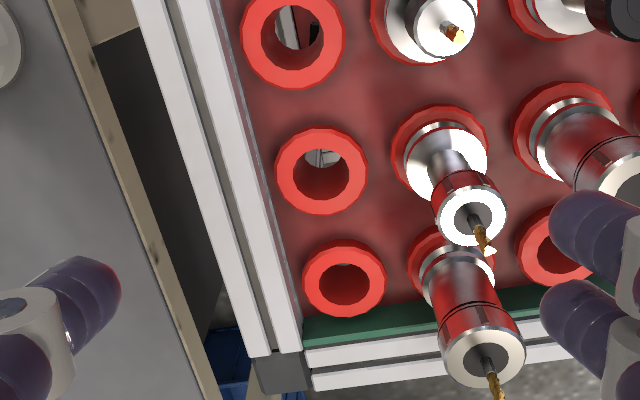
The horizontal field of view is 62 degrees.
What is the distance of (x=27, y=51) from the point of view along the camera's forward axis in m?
0.316

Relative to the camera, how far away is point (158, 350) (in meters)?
0.416

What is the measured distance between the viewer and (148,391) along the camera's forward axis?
0.436m

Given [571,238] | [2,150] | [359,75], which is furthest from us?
[2,150]

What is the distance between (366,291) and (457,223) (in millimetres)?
137

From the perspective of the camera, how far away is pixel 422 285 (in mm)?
342

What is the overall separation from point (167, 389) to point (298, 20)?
496mm

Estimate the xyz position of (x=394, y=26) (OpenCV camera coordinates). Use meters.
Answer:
(0.038, -0.089, 0.271)

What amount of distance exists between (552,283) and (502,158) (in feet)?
0.316

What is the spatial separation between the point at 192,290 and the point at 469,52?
1.766 feet

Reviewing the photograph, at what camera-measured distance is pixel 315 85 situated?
1.055ft

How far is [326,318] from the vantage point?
15.40 inches

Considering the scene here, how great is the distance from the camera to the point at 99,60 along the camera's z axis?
0.572 m

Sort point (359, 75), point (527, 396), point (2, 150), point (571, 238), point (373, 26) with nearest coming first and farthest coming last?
point (571, 238) < point (373, 26) < point (359, 75) < point (2, 150) < point (527, 396)

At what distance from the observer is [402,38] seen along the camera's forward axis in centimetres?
27.4

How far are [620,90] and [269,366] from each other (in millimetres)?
293

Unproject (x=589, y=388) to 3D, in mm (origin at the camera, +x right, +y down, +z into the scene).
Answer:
(704, 492, 1382)

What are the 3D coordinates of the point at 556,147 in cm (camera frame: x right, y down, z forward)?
(12.6, -2.8, 28.2)

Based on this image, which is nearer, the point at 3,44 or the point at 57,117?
the point at 3,44

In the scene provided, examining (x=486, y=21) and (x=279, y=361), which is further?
(x=279, y=361)

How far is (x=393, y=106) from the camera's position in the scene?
1.071ft

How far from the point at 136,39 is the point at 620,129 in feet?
1.954

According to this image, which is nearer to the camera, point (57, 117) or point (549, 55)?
point (549, 55)
